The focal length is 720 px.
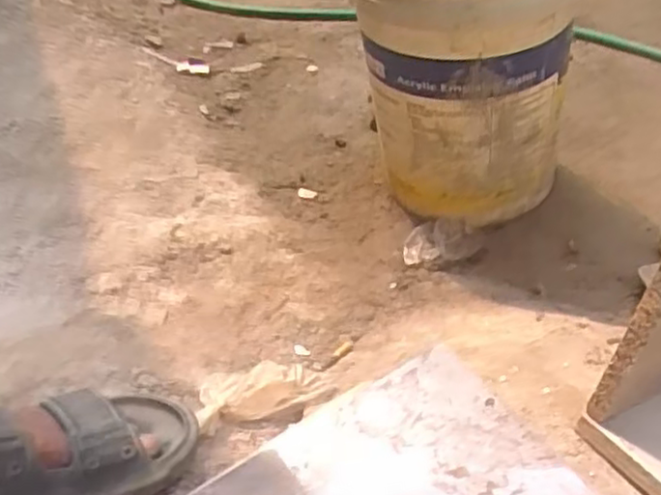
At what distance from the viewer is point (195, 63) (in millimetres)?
1541

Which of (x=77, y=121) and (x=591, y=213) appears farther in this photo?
(x=77, y=121)

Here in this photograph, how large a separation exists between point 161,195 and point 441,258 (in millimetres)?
417

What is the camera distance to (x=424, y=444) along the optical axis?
1.591 ft

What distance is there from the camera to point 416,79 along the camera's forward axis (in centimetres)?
91.3

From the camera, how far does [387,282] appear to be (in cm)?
93.7

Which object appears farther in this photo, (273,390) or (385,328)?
(385,328)

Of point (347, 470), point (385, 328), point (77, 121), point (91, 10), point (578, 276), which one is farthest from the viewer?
point (91, 10)

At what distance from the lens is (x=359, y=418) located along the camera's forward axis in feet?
1.669

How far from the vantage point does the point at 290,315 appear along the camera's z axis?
0.823 metres

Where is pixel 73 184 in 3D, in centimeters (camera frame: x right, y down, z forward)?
(-37.0, -9.0, 111.6)

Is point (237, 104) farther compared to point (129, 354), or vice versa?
point (237, 104)

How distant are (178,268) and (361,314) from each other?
0.237m

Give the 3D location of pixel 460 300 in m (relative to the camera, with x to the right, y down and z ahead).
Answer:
(0.163, 0.067, 0.878)

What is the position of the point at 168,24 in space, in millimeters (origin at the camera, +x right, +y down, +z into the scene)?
(-356, -500, 1699)

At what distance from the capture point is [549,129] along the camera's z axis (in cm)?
98.5

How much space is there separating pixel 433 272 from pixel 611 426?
1.412 feet

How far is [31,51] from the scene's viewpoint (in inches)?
54.89

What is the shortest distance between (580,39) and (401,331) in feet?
3.043

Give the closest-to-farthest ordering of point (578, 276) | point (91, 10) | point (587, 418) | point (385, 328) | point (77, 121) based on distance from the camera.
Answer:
point (587, 418)
point (385, 328)
point (578, 276)
point (77, 121)
point (91, 10)

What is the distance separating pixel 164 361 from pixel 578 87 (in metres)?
0.927

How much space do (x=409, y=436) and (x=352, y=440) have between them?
0.040m

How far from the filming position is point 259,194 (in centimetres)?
113.1
